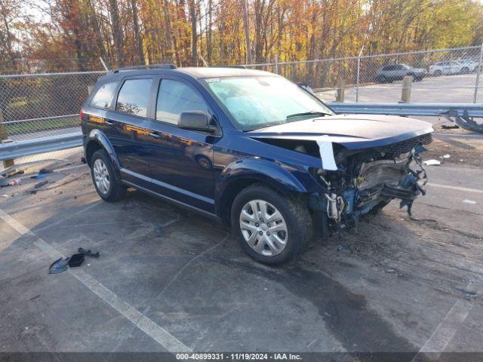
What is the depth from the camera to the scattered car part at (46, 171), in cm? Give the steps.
Opposite edges: (38, 171), (53, 170)
Actual size across the view ≈ 30.2 cm
Apparent size = √((53 − 38)² + (171 − 170)²) = 15 px
Focal length ≈ 370 px
Distance = focal length × actual size ÷ apparent size = 370 × 30.2 ÷ 15 = 744.9 cm
